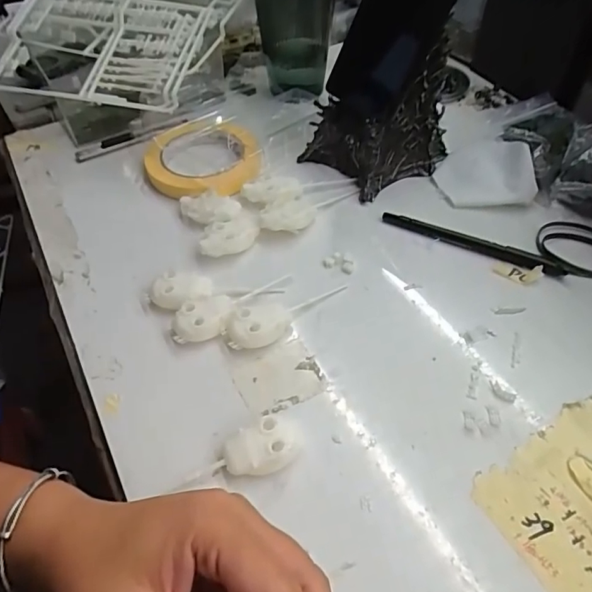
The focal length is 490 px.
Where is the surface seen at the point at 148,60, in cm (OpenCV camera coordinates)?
(-13.5, -21.6, 45.0)

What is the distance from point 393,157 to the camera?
444mm

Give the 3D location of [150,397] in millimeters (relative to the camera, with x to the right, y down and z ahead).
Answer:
(-94, 66, 318)

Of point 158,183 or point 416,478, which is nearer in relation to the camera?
point 416,478

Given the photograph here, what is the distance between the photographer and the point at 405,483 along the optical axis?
0.910 feet

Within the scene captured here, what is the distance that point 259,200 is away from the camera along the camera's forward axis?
1.400 ft

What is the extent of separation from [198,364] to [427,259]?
193 millimetres

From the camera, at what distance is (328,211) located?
426 mm

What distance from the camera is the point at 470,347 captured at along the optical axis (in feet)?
1.099

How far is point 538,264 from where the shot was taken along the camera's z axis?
1.211ft

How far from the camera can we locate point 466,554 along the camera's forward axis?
0.255m

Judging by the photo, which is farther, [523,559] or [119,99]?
[119,99]

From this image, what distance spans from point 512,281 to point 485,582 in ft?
0.689

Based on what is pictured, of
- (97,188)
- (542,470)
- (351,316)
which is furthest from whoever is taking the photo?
(97,188)

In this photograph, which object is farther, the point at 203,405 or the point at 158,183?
the point at 158,183

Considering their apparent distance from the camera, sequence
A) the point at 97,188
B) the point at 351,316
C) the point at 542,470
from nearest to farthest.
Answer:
the point at 542,470
the point at 351,316
the point at 97,188

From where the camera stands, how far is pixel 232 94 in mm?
530

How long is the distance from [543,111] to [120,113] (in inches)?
16.54

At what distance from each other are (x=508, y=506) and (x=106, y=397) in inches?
9.84

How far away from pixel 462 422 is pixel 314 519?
10.8cm

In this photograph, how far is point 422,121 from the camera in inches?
17.15

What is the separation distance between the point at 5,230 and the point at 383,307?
55.9 centimetres

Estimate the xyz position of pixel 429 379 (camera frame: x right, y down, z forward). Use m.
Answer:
(0.088, 0.055, 0.323)
